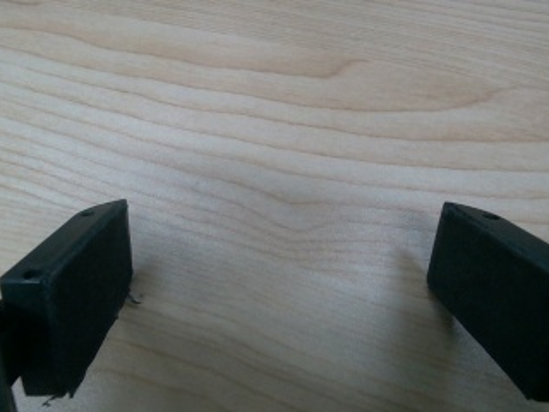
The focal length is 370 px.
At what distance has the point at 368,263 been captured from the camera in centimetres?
11.0

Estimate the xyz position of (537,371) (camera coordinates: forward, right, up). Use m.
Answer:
(0.067, 0.044, -0.028)

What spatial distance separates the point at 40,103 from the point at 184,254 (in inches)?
3.18

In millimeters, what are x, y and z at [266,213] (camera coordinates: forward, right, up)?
(114, -3, -2)

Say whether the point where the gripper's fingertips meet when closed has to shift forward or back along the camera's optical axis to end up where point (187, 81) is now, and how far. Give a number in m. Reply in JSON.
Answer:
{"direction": "forward", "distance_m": 0.023}

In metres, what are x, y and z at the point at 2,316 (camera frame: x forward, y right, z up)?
(0.058, -0.045, -0.018)

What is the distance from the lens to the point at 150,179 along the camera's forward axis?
0.117 metres

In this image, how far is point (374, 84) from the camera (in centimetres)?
14.0

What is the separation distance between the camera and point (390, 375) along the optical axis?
9.7 centimetres

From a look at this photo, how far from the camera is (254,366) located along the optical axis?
0.095 meters

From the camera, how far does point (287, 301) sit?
0.103 m

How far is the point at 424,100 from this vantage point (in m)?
0.138

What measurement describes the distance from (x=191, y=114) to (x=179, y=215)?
39 mm

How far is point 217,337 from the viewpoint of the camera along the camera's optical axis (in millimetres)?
98

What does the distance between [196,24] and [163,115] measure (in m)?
0.048

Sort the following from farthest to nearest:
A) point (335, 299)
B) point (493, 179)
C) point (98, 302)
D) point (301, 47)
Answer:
point (301, 47) > point (493, 179) > point (335, 299) > point (98, 302)

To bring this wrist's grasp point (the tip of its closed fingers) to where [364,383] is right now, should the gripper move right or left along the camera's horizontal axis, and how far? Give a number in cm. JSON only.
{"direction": "right", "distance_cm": 2.3}

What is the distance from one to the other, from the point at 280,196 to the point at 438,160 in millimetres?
54

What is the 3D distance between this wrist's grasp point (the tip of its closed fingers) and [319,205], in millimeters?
17

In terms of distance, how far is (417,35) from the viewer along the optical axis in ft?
0.503

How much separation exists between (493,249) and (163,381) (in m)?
0.080

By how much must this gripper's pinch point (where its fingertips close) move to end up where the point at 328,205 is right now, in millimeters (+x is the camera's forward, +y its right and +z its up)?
(4, 17, 7)

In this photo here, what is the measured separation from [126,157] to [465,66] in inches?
5.10

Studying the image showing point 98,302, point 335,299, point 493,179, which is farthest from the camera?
point 493,179

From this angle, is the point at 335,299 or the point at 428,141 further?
the point at 428,141

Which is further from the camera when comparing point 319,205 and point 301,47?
point 301,47

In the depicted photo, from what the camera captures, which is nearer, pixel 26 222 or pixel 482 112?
pixel 26 222
